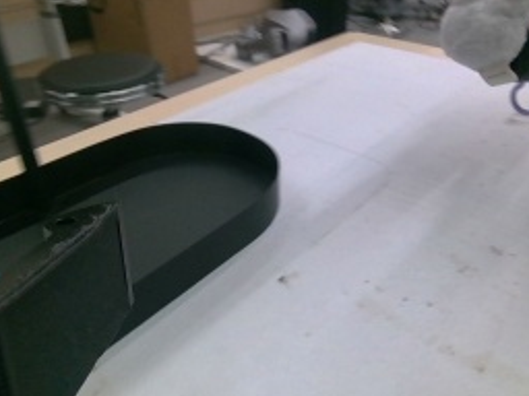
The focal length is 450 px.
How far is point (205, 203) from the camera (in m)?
0.342
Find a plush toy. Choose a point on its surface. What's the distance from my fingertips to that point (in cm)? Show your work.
Where the fingertips would meet: at (338, 221), depth ≈ 11.2 cm
Plush toy: at (490, 21), depth ≈ 24.9 cm
Forward = object depth − fingertip depth = 24.9 − 11.2 = 13.7 cm
Right of the fingertips ≈ 9.8 cm
Down from the fingertips ≈ -10.4 cm
Distance = √(forward² + right² + down²) = √(13.7² + 9.8² + (-10.4)²) = 19.8 cm
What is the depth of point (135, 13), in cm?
203.9
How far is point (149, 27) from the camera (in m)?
2.073
